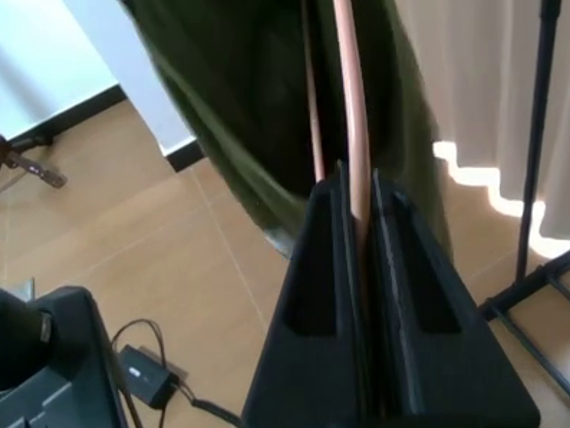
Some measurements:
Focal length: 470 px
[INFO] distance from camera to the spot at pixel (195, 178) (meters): 1.89
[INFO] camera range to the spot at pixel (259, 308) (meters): 1.39
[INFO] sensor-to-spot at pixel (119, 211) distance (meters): 1.95
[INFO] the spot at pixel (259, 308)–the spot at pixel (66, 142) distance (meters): 1.64
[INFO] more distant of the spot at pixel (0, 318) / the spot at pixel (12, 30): spot at pixel (12, 30)
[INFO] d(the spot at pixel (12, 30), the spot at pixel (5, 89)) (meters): 0.30
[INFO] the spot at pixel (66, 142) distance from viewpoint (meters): 2.48
